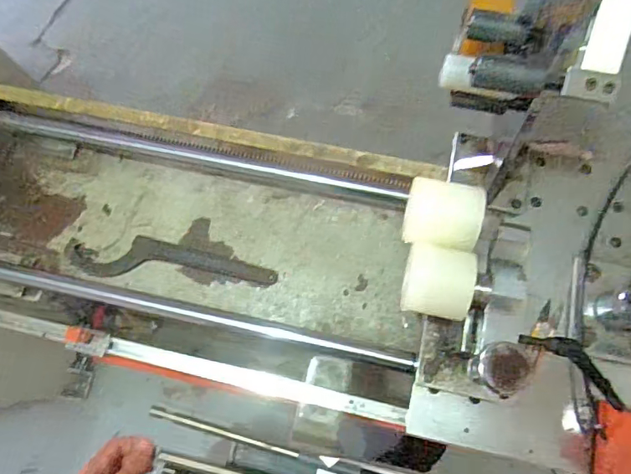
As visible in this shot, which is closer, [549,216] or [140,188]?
[549,216]

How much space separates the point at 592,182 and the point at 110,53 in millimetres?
1625

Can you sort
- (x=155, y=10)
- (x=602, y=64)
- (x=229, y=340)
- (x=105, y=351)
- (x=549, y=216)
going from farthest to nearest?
(x=155, y=10), (x=229, y=340), (x=105, y=351), (x=549, y=216), (x=602, y=64)

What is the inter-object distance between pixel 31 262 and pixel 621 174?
86.2 centimetres

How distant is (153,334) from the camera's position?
1.304 meters

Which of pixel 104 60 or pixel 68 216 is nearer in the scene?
pixel 68 216

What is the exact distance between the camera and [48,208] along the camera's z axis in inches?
30.43

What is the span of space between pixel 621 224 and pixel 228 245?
54.6cm

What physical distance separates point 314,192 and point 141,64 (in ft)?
4.017

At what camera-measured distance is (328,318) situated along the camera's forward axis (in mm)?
706

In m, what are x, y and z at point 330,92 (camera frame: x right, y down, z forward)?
(0.050, -0.490, 1.636)

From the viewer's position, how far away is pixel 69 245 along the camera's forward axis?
2.458 feet

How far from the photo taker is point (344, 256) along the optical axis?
731mm

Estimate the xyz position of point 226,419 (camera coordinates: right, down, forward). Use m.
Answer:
(-0.261, 0.534, 1.414)

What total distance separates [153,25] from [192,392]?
4.047ft

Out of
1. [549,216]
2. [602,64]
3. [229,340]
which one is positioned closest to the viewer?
[602,64]

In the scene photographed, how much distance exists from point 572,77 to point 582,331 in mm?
317

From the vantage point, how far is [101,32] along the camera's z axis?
1.705m

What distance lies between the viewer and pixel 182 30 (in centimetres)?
166.1

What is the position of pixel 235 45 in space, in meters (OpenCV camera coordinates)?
(-0.269, -0.645, 1.626)

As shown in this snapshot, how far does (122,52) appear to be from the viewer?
169.0cm

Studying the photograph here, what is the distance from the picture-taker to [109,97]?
1635 millimetres

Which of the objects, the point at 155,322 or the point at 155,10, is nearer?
the point at 155,322
